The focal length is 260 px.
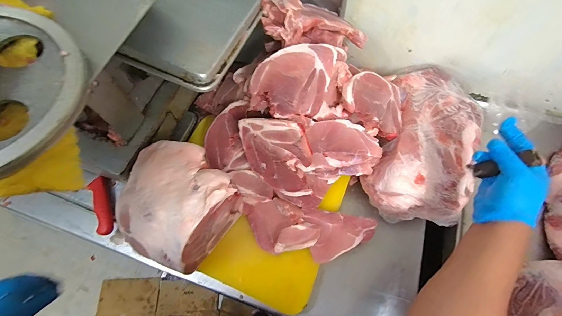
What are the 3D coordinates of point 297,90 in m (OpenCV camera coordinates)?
(0.032, -0.129, 0.498)

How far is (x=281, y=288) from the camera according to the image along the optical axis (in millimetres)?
501

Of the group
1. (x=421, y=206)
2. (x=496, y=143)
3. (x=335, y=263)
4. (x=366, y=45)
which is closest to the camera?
(x=496, y=143)

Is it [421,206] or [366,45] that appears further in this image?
[366,45]

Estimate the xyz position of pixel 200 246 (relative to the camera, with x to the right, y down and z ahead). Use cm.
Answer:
(-14.5, 16.0, 47.2)

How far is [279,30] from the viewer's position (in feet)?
1.691

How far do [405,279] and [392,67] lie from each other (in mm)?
486

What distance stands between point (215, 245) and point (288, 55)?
1.336 ft

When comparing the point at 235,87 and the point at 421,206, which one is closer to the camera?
the point at 421,206

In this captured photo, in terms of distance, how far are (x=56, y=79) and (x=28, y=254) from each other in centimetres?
163.2

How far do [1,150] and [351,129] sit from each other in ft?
1.522

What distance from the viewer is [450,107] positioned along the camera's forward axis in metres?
0.543

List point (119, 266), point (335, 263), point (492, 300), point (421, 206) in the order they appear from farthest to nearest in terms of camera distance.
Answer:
1. point (119, 266)
2. point (335, 263)
3. point (421, 206)
4. point (492, 300)

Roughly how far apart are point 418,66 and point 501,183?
35.8 cm

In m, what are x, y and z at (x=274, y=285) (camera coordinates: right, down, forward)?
(-0.012, 0.247, 0.506)

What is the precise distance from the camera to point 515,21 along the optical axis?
1.559 ft

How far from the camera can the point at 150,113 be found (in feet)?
1.937

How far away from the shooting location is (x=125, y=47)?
397 millimetres

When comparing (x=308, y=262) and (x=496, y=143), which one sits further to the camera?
(x=308, y=262)

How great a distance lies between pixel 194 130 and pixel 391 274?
0.552m

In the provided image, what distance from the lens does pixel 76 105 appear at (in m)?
0.258

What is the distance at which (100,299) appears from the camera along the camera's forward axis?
4.016ft

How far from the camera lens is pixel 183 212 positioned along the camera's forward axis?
0.417 m
